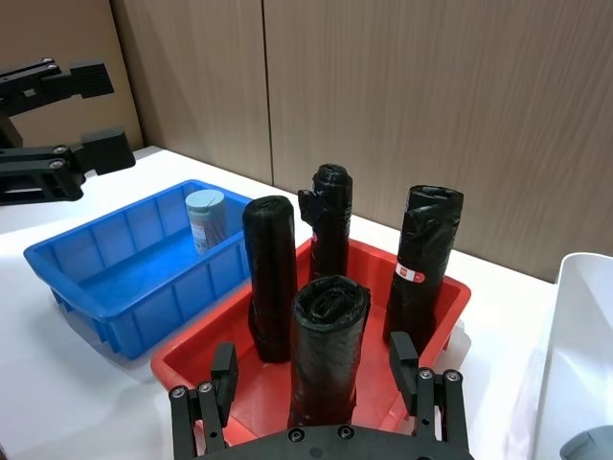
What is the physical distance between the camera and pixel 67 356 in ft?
1.235

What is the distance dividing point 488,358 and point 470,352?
0.054 ft

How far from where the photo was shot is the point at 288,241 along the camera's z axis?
0.303m

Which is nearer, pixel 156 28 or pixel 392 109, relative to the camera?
pixel 392 109

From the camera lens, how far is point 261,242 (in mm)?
293

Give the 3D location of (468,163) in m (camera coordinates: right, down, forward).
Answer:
(0.205, -0.084, 0.470)

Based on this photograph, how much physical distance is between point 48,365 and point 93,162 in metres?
0.301

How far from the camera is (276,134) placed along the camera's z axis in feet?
2.108

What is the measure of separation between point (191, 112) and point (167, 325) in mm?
497

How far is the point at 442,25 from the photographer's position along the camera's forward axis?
42.0cm

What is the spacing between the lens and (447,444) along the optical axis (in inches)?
4.49

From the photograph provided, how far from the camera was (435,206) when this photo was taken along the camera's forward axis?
30.6cm

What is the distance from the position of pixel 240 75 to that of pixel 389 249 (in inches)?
14.90

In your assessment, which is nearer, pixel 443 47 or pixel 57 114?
pixel 443 47

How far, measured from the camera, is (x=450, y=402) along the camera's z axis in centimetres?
12.8

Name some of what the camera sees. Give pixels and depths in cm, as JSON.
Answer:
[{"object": "blue box", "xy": [104, 288], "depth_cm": 45.6}]

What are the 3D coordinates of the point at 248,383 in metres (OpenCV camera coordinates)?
(-0.051, 0.140, 0.345)

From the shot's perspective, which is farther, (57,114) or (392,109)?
(57,114)
